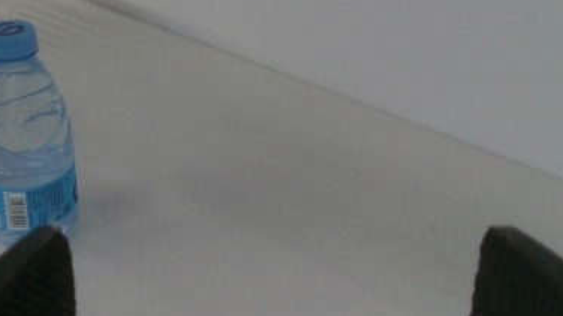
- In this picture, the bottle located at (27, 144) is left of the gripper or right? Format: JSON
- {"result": "left"}
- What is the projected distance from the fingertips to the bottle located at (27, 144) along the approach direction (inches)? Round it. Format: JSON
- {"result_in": 12}
